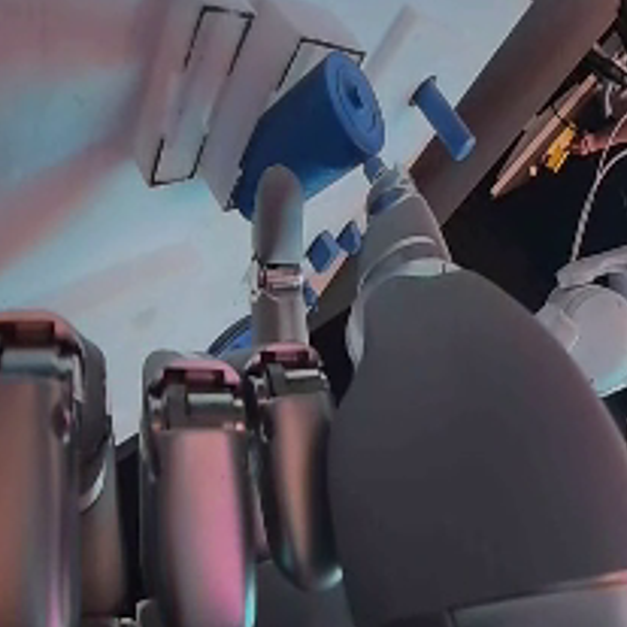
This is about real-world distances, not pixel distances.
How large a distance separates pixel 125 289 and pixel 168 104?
93mm

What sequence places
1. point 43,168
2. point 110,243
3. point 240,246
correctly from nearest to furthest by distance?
point 43,168
point 110,243
point 240,246

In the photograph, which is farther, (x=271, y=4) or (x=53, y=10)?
(x=271, y=4)

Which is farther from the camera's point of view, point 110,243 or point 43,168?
point 110,243

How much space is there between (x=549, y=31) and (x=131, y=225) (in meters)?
0.416

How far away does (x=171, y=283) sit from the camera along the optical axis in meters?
0.209

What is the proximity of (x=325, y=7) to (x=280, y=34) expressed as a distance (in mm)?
39

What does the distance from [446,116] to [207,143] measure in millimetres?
147

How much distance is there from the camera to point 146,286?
192 millimetres

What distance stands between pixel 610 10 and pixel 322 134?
605 millimetres

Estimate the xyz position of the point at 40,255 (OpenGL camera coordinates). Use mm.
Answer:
(-96, 16, -126)

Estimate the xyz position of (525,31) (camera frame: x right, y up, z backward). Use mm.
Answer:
(183, 199, -295)

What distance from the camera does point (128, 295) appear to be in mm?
185

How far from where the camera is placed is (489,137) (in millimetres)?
486

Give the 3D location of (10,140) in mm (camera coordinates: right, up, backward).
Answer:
(-82, 37, -89)

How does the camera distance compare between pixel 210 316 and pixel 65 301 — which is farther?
pixel 210 316

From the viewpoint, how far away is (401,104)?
228 millimetres

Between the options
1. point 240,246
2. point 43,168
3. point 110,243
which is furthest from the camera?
point 240,246

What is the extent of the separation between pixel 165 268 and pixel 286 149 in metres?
0.093

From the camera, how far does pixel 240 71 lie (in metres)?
0.116

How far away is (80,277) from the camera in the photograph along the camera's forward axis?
150 millimetres

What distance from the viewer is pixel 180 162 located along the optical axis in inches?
5.11

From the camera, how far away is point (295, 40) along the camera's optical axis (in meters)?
0.113
